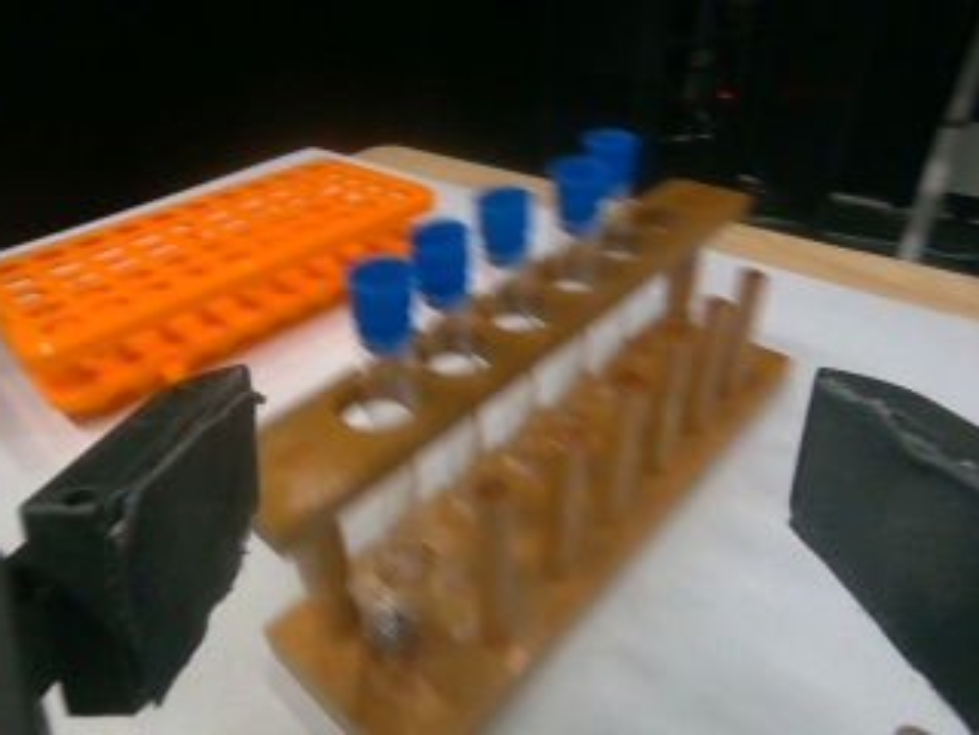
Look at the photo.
the blue cap at pixel (380, 271) how wide
0.012 m

Report the longest visible dimension of the blue cap at pixel (380, 271).
A: 0.080 m B: 0.042 m C: 0.022 m D: 0.152 m
C

Determine whether the blue cap at pixel (380, 271) or the orange rack at pixel (123, 304) is closer to the camera.
A: the blue cap B: the orange rack
A

